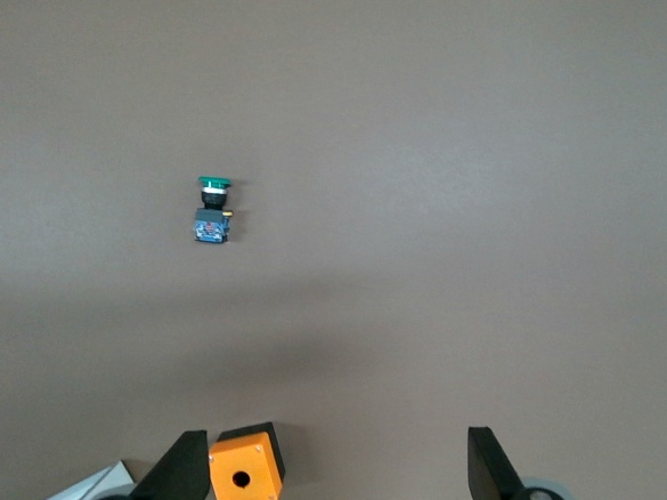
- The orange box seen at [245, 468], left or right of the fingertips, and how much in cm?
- Compared with the fingertips, the orange box sits off to the side by 13.4 cm to the left.
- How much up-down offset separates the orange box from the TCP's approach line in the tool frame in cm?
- In the eye-in-hand camera, the up/down gap between the gripper's aim and the orange box is 21.6 cm down.
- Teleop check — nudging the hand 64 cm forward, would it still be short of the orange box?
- No
